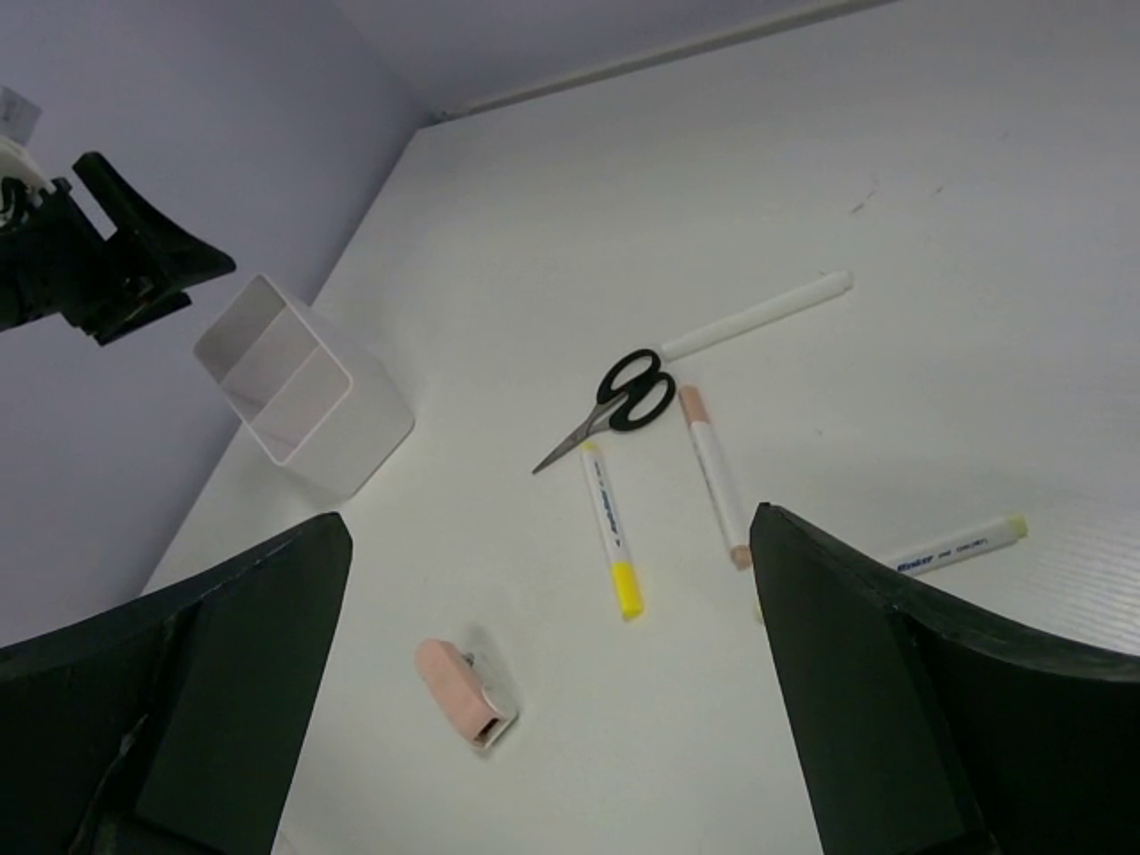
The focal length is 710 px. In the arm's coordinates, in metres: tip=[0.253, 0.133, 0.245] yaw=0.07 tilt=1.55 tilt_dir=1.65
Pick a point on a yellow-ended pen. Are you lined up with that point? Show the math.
Yellow-ended pen: pixel (624, 574)
Spot straight below the gripper: (859, 746)
Offset right in the picture ≈ -0.102 m
Offset up in the picture ≈ 0.106 m
Picture right, in the arm's axes = (cos(yaw), sin(yaw)) = (cos(0.07), sin(0.07)) = (0.998, 0.070)
Picture up, in the arm's axes = (-sin(yaw), cos(yaw)) = (-0.070, 0.998)
Move = offset right * picture right + offset up * picture up = -0.102 * (0.998, 0.070) + 0.106 * (-0.070, 0.998) = (-0.109, 0.099) m
Target = tip + move = (0.253, 0.133) + (-0.109, 0.099) = (0.144, 0.232) m
Length of the move = sqrt((-0.109)^2 + 0.099^2) = 0.147 m
Lined up (within 0.02 m)? 0.147 >= 0.02, so no
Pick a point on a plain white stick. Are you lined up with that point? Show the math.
Plain white stick: pixel (832, 285)
Spot straight below the gripper: (859, 746)
Offset right in the picture ≈ 0.053 m (measured in the arm's xy plane; from this camera angle, the point appears left of the landing spot)
Offset up in the picture ≈ 0.239 m
Picture right, in the arm's axes = (cos(yaw), sin(yaw)) = (cos(0.07), sin(0.07)) = (0.998, 0.070)
Picture up, in the arm's axes = (-sin(yaw), cos(yaw)) = (-0.070, 0.998)
Move = offset right * picture right + offset up * picture up = 0.053 * (0.998, 0.070) + 0.239 * (-0.070, 0.998) = (0.036, 0.242) m
Target = tip + move = (0.253, 0.133) + (0.036, 0.242) = (0.289, 0.375) m
Length of the move = sqrt(0.036^2 + 0.242^2) = 0.245 m
Lined up (within 0.02 m)? 0.245 >= 0.02, so no
